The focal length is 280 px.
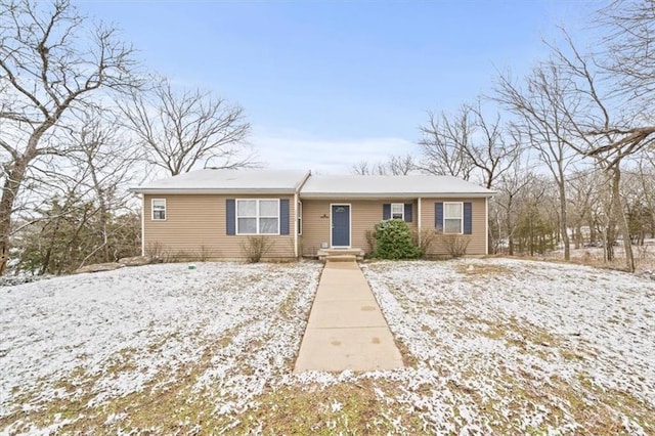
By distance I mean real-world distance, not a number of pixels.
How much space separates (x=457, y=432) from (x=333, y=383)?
3.36ft

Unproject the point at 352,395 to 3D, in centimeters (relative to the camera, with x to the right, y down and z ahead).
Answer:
(21, 147, 235)

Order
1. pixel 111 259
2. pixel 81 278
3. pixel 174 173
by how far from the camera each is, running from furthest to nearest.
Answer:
1. pixel 174 173
2. pixel 111 259
3. pixel 81 278

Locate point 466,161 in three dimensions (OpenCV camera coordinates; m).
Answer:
(9.35, -3.83, 19.12)

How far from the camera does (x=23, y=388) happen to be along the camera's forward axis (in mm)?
2508

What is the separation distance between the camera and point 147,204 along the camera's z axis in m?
9.91

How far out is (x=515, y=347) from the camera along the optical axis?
3.19 meters

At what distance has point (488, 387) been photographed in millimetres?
2441

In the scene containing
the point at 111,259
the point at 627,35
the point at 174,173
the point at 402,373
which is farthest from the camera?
the point at 174,173

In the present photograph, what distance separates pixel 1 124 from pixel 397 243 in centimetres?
1068

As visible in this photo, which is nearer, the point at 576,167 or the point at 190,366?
the point at 190,366

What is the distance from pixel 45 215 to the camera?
23.9ft

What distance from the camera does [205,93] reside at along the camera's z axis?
2019 cm

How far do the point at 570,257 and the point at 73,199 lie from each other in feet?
70.4

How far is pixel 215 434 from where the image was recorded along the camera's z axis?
1960 millimetres

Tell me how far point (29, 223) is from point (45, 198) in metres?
1.15

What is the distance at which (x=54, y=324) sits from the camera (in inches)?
154

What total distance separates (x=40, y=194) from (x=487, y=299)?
9.94 m

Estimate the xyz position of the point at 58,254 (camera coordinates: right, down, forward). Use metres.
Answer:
(-10.23, 1.38, 10.80)

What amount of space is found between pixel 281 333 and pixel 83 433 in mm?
2025

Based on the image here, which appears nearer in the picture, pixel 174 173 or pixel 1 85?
pixel 1 85

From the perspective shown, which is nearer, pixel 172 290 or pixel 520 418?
pixel 520 418

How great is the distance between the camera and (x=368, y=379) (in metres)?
2.59
